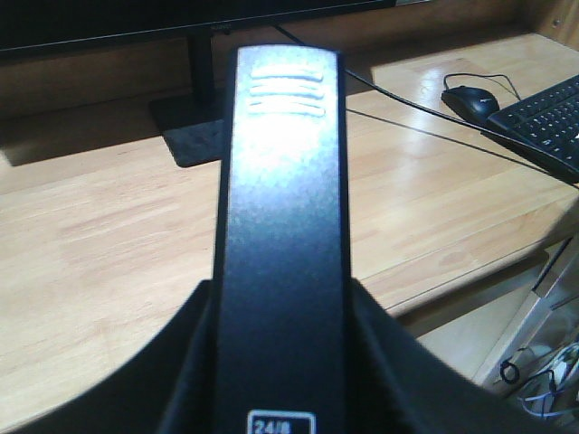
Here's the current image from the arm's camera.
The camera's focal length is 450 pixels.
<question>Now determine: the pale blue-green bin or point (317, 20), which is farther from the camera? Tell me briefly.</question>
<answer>I can't see the pale blue-green bin here.</answer>
